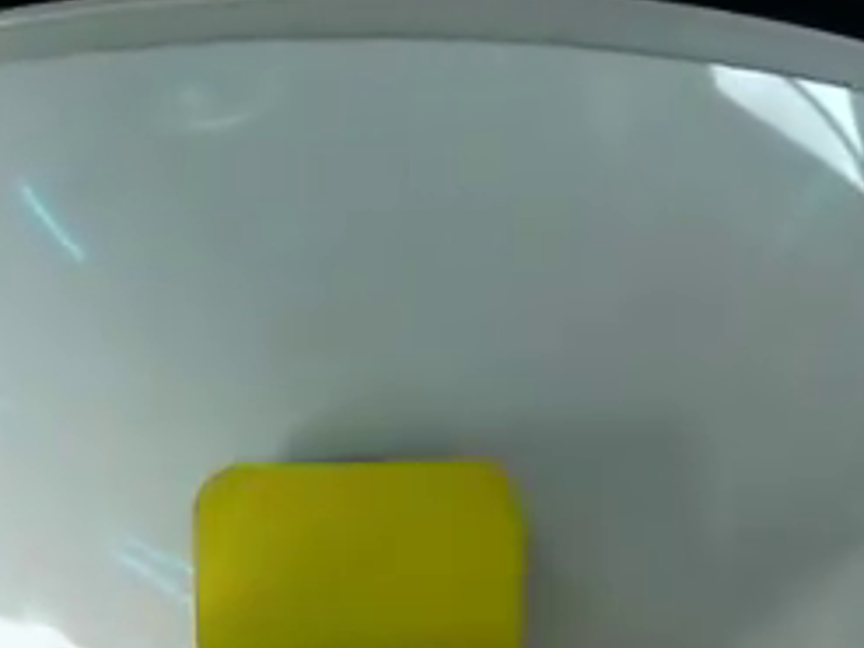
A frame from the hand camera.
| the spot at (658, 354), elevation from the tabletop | 0.0 cm |
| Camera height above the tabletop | 13.4 cm |
